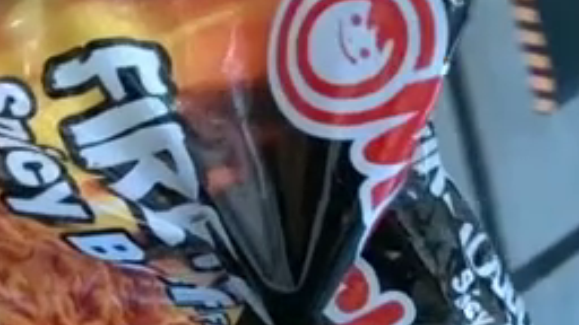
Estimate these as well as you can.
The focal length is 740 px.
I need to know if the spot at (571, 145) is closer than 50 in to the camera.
nope
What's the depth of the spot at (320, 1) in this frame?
about 3.6 in
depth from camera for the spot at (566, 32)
about 85.4 in
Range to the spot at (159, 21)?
about 3.7 in
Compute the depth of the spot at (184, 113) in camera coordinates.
about 3.7 in
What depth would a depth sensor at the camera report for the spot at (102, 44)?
about 3.7 in
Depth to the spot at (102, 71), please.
about 3.7 in
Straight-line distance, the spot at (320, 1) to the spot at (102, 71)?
about 1.2 in
